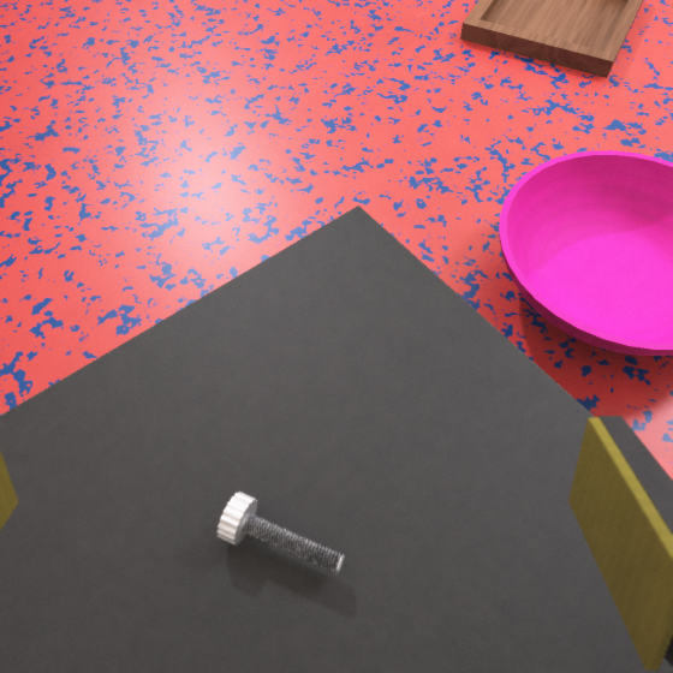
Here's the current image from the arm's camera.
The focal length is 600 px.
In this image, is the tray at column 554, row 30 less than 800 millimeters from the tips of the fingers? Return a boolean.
True
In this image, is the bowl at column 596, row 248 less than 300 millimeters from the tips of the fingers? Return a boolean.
True
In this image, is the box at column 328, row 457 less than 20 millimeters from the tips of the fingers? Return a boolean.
False
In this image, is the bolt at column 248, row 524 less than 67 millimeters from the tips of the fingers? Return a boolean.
True
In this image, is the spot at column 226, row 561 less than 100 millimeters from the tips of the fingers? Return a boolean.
True
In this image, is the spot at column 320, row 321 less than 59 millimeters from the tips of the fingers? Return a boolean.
False
